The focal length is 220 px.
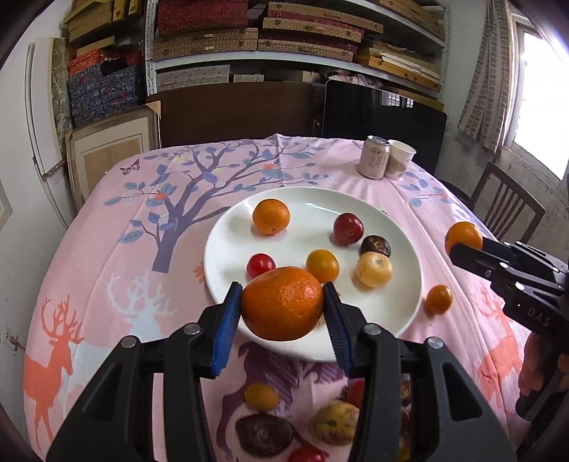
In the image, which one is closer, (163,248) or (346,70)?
(163,248)

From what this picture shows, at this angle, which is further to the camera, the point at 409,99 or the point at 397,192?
the point at 409,99

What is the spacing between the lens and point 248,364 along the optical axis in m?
0.173

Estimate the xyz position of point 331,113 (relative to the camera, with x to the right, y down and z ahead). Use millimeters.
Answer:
(265, -632, 1002)

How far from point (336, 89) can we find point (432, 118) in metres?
0.747

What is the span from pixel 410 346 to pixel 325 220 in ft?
0.857

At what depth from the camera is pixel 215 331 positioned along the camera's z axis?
0.077 metres

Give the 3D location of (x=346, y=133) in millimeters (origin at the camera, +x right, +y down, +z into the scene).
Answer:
(360, -554, 1080)

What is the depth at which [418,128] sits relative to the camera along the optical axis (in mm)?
1101

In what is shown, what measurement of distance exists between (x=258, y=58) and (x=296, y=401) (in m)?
1.249

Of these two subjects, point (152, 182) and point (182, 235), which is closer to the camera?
point (182, 235)

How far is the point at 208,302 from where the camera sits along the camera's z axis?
8.52 inches

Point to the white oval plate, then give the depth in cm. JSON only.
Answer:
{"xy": [227, 230], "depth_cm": 26.5}

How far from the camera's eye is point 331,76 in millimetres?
985

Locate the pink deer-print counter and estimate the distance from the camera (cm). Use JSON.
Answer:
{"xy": [106, 230], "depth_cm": 27.2}

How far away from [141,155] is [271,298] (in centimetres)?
60.0

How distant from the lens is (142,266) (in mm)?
238

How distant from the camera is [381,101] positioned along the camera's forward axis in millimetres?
981

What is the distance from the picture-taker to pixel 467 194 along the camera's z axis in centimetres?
113.4
